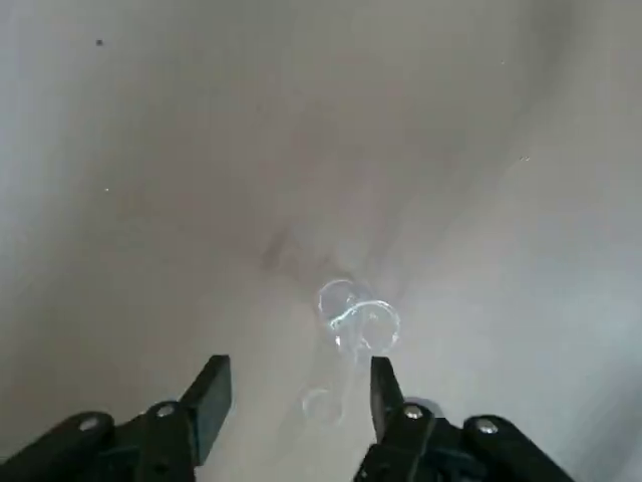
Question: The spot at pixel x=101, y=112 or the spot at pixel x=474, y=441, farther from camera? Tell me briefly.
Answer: The spot at pixel x=101, y=112.

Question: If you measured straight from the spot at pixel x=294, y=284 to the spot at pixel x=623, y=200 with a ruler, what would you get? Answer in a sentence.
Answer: My estimate is 34.1 cm.

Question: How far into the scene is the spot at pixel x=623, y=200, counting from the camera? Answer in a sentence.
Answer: The depth is 38.6 cm.

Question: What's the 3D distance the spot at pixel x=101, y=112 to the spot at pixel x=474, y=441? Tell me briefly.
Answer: Looks like 26.7 cm.

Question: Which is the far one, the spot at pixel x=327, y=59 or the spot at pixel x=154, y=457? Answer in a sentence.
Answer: The spot at pixel x=327, y=59 is the farther one.

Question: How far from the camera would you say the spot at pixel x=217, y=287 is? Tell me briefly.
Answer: Approximately 29.4 cm.

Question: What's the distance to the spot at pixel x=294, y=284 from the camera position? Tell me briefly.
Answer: 31.1 cm.

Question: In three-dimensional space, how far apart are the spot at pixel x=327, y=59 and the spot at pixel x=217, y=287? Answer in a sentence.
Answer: It comes to 18.4 cm.

